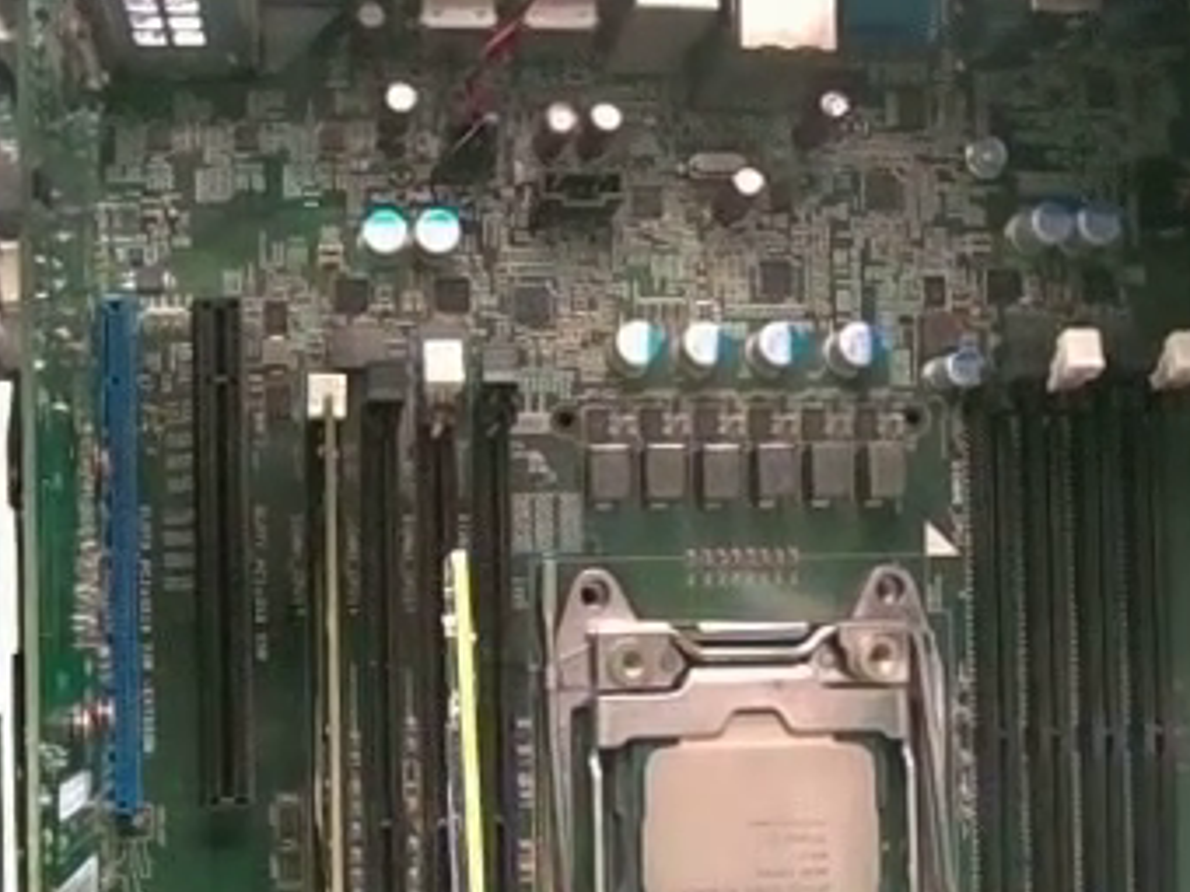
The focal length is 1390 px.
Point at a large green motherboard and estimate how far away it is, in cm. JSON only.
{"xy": [733, 484], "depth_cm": 25.1}
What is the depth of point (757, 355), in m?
0.254
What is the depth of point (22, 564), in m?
0.181
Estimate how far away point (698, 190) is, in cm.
25.8
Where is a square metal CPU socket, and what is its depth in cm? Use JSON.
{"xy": [764, 869], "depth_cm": 25.0}
